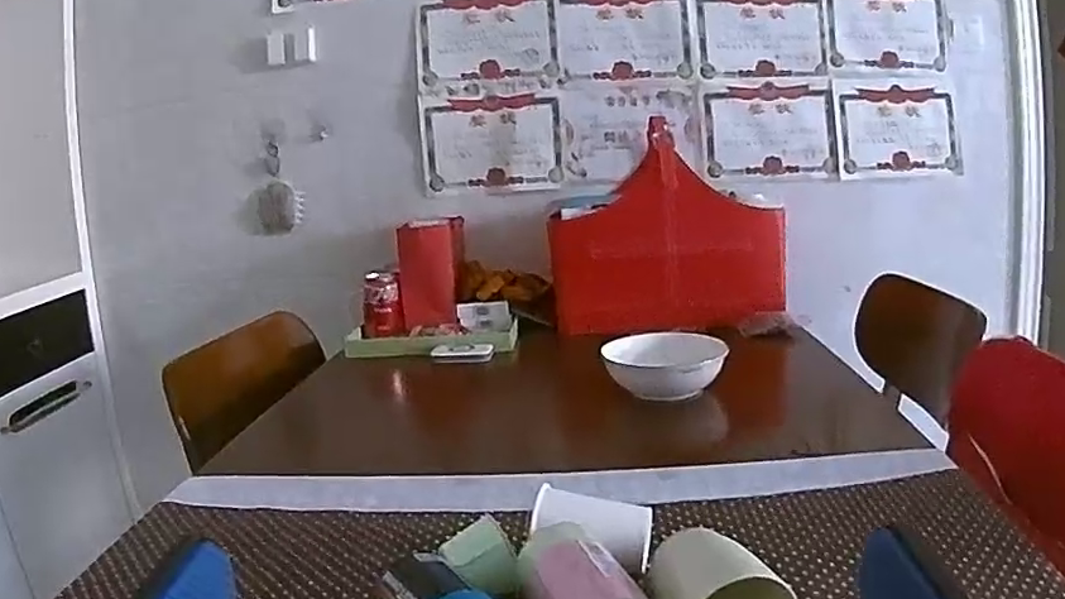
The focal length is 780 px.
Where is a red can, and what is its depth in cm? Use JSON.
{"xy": [380, 302], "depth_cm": 139.8}
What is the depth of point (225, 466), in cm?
85.2
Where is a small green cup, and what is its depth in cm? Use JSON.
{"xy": [485, 552], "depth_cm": 55.1}
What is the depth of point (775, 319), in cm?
132.5
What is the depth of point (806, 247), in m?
1.52
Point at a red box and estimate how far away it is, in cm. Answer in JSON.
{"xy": [668, 274], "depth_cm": 135.0}
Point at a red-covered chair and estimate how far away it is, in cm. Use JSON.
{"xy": [1054, 477], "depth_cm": 68.0}
